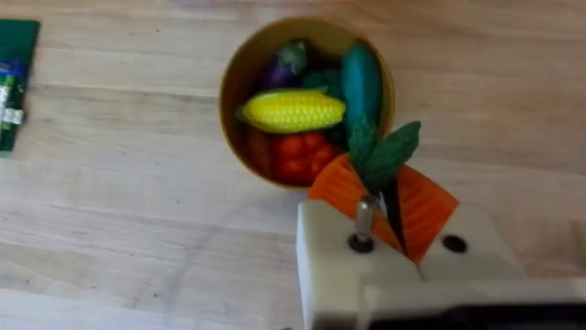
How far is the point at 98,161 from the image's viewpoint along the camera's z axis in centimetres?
38.0

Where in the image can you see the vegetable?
[384,153]

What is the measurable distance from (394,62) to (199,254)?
0.982 ft

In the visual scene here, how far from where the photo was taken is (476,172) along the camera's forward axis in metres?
0.343

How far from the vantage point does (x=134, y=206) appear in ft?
1.189

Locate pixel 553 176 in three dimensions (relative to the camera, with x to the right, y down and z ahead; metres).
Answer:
(0.261, 0.011, 0.337)

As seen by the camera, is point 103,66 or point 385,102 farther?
point 103,66

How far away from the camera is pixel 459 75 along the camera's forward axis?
0.371m

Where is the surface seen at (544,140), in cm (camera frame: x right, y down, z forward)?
(25.9, -2.6, 34.6)

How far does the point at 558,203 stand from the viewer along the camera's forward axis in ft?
1.082

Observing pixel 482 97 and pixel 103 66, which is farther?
pixel 103 66

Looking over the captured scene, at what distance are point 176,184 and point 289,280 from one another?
15.9cm

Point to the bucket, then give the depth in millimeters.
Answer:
(232,84), 294 millimeters

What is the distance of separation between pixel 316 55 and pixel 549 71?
0.848 ft

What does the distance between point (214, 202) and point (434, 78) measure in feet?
0.908

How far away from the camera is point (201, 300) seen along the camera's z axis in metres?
0.332

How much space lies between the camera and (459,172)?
34.5 cm

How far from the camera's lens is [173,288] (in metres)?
0.337

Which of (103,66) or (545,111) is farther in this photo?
(103,66)
